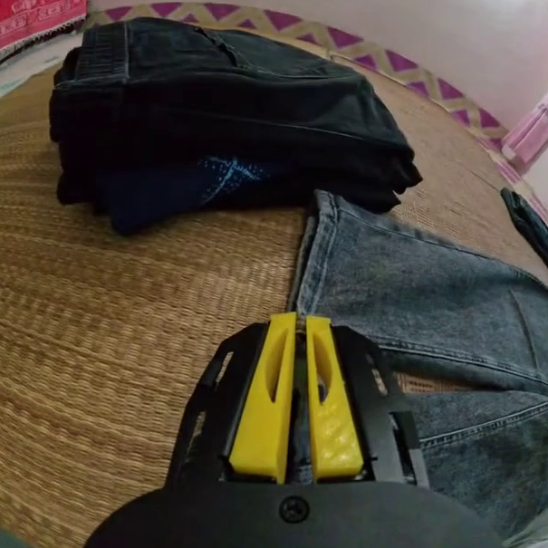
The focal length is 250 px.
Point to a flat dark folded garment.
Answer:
(539, 244)

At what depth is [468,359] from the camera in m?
0.181

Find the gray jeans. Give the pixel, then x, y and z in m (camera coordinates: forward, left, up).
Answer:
[455, 307], at (0.218, -0.185, -0.029)

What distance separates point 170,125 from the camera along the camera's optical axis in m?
0.141

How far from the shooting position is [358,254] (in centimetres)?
21.3

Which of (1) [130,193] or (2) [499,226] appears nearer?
(1) [130,193]

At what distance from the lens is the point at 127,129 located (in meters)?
0.131

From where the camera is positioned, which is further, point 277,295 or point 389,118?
point 389,118

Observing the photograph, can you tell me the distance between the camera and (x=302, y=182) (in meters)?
0.220

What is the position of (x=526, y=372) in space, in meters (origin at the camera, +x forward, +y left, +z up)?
(0.190, -0.298, -0.106)

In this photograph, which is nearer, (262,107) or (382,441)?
(382,441)

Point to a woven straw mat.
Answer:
(44, 307)

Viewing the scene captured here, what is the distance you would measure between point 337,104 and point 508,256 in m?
0.459

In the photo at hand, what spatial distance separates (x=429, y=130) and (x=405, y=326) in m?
0.856

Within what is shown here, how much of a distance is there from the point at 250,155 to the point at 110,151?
98 millimetres

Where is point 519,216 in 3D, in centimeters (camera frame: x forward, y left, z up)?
(49.1, -66.2, 18.9)

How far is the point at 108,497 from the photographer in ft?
0.266

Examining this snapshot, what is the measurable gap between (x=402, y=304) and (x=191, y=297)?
165 mm

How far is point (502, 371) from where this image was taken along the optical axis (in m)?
0.182

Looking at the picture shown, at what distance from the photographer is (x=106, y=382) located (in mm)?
115
